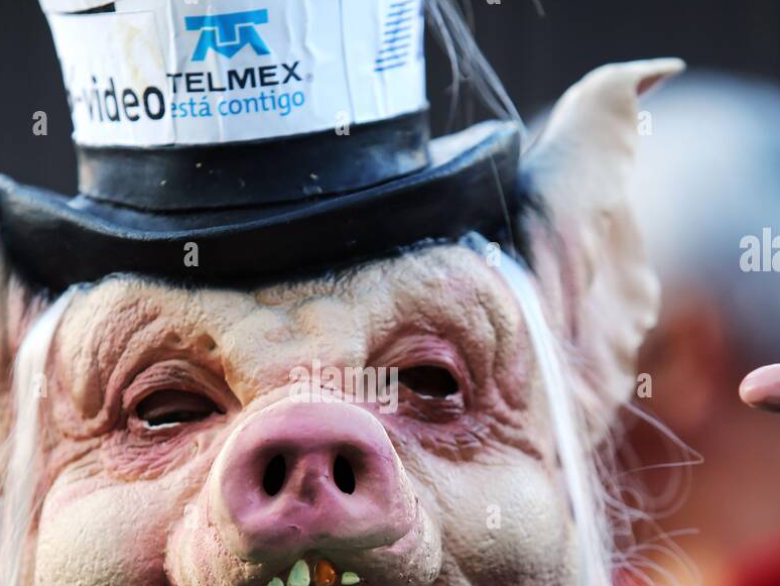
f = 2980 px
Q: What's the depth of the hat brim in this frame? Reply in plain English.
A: The distance between the camera and the hat brim comes out to 133 centimeters.
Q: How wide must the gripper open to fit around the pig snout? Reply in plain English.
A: A gripper closing on the pig snout needs an opening of about 8 centimeters.
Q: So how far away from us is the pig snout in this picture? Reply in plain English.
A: Looking through the camera, the pig snout is about 124 centimeters away.
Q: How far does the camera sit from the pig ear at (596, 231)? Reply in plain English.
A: The estimated depth of the pig ear at (596, 231) from the camera is 146 centimeters.
